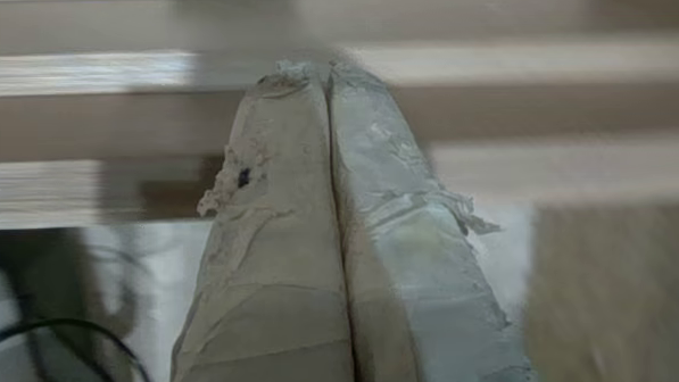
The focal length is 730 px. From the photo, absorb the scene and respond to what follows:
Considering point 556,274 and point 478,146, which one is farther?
point 556,274

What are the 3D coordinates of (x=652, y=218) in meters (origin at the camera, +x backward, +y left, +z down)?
(-0.605, -0.240, 0.020)

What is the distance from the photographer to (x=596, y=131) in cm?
27.7

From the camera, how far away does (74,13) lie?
36.3 cm

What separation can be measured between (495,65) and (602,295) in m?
0.414

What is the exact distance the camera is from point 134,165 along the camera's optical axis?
24.8 centimetres

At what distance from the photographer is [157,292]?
76.0 centimetres

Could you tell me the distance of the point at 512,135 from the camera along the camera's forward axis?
0.268m

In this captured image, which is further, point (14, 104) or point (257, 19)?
point (257, 19)

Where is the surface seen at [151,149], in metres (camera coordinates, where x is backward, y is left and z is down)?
(-0.254, 0.066, -0.015)

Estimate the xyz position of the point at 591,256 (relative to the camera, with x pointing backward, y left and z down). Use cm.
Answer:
(-69.1, -22.1, 5.6)

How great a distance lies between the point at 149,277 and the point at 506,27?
50.5cm

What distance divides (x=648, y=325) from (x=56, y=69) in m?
0.513

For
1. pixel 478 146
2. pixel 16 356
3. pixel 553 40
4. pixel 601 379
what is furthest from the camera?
pixel 601 379

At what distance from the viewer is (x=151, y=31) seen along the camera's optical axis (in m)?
0.336

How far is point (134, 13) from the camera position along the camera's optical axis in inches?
14.41

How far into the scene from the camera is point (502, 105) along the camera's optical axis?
300 mm

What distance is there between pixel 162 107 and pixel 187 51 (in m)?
0.036

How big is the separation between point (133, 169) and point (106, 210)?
0.017 metres

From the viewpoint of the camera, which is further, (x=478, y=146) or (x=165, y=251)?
(x=165, y=251)

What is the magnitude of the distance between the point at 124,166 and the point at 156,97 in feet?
0.186

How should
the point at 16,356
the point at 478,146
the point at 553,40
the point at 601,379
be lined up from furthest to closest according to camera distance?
the point at 601,379 > the point at 16,356 > the point at 553,40 > the point at 478,146

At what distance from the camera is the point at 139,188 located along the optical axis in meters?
0.248
